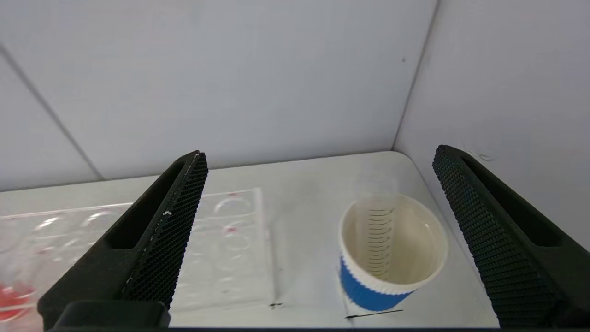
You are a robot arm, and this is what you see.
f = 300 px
The depth at the point at 297,222 is 33.0 cm.
The estimated depth of the point at 279,275 from the camera is 28.9 cm.
The z-distance from the camera to the point at 36,229 is 26.9 cm.
From the camera, the point at 280,91 is more distant than the point at 575,269 by 26.4 cm.
The camera sees the point at 346,236 at a depth of 22.3 cm.
Seen from the camera, the point at 329,318 lies at a depth of 26.4 cm.
Taking depth into account, the point at 329,318 and the point at 297,222 are 10.3 cm apart.
The straight-line distance between the point at 346,236 and the point at 36,229 is 27.6 cm.
